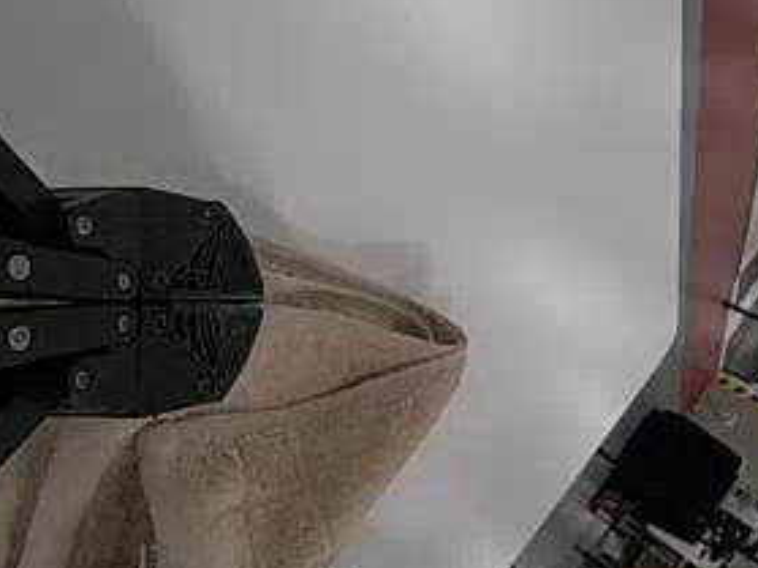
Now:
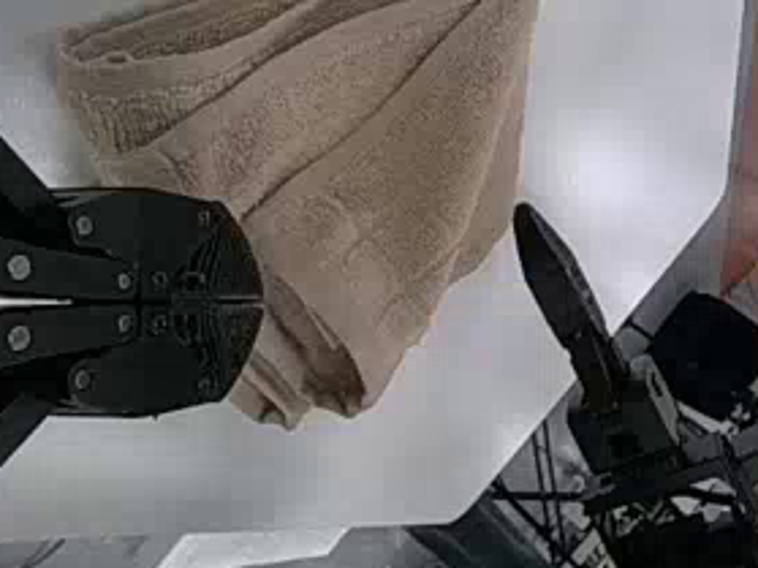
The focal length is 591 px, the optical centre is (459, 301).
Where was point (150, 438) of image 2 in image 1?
out of view
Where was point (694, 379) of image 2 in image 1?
[661, 500]
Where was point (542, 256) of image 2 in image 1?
moved
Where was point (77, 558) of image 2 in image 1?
out of view
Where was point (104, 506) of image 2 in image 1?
out of view
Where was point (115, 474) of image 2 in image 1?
out of view
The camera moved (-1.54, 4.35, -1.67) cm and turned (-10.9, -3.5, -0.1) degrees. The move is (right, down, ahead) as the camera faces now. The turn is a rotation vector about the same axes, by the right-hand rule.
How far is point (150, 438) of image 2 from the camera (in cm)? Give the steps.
In image 1: out of view, so can't triangulate
Depth ≈ 30.5 cm
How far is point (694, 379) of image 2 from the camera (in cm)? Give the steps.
In image 1: (661, 500)
Lens distortion: small
With the camera's turn undone = (661, 500) rotated by (10.9, 3.5, 0.1) degrees = (692, 384)
Parallax in y = 384 - 379 = 5 px, too small to triangulate
Depth ≈ 402.0 cm
